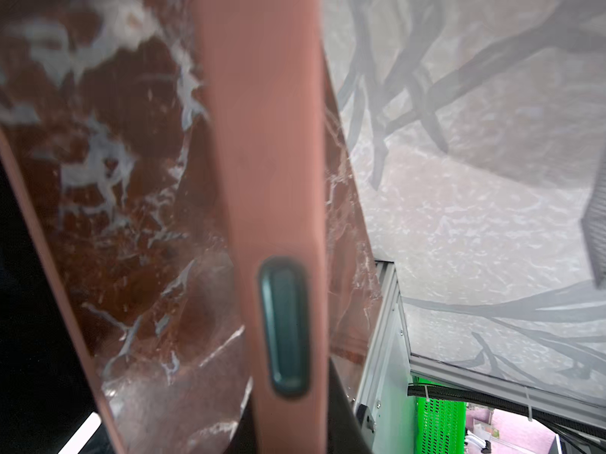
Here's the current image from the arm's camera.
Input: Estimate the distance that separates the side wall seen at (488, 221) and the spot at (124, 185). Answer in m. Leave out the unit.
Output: 0.400
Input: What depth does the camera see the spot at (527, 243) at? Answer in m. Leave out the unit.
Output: 0.339
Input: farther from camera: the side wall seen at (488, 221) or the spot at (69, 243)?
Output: side wall seen at (488, 221)
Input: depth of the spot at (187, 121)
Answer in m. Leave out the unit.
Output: 0.123
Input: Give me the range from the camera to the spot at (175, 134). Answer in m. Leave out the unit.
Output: 0.118
